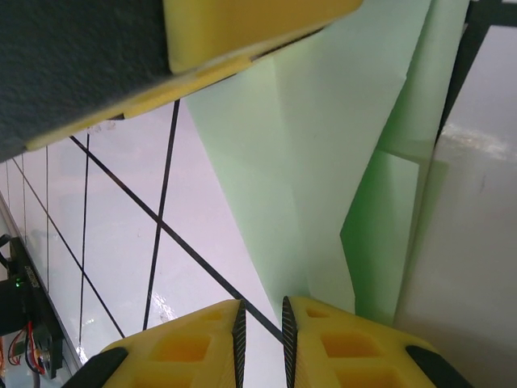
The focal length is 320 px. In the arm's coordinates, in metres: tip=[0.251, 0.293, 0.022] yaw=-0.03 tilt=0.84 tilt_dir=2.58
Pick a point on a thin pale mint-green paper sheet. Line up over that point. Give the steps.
Thin pale mint-green paper sheet: at (289, 128)
Spot straight below the gripper: (291, 302)
Error right in the picture ≈ 0.001 m
Error up in the picture ≈ 0.055 m
Picture right, in the arm's axes = (cos(yaw), sin(yaw)) = (cos(-0.03), sin(-0.03)) = (1.000, -0.030)
Picture up, in the arm's axes = (-sin(yaw), cos(yaw)) = (0.030, 1.000)
Move = error right × picture right + error up × picture up = 0.001 × (1.000, -0.030) + 0.055 × (0.030, 1.000) = (0.003, 0.055) m
Target = tip + move = (0.251, 0.293) + (0.003, 0.055) = (0.254, 0.348) m
Length of the move = √(0.003² + 0.055²) = 0.055 m
Lined up to begin with (within 0.02 m)? 0.055 ≥ 0.02, so no
